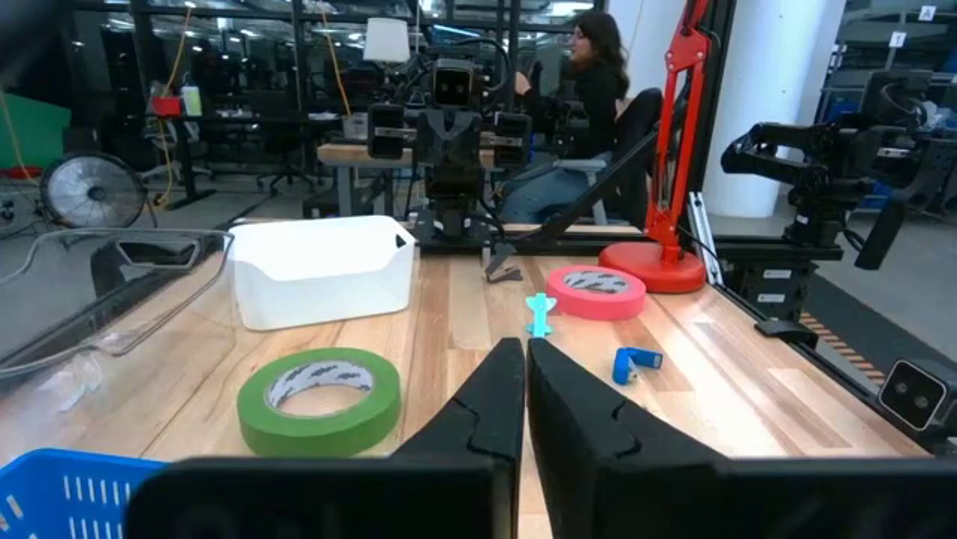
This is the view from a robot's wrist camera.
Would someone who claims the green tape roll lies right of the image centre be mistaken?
yes
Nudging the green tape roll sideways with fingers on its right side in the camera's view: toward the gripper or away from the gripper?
away from the gripper
